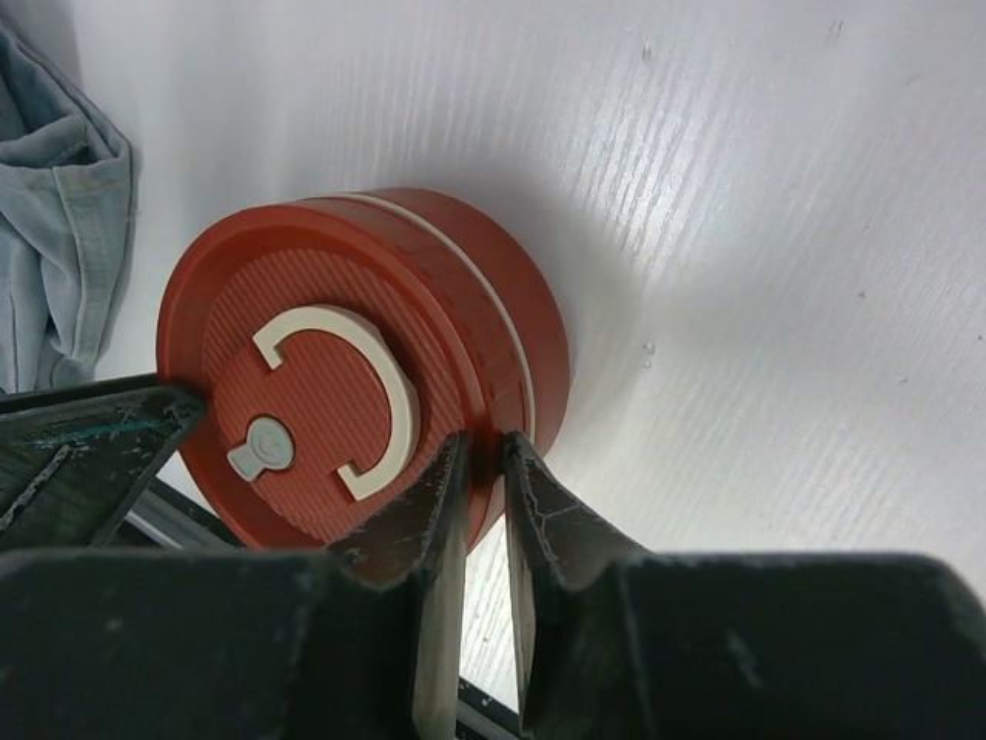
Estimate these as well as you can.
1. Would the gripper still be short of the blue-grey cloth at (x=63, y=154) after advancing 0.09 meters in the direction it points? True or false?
true
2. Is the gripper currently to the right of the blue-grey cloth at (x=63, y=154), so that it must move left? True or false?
true
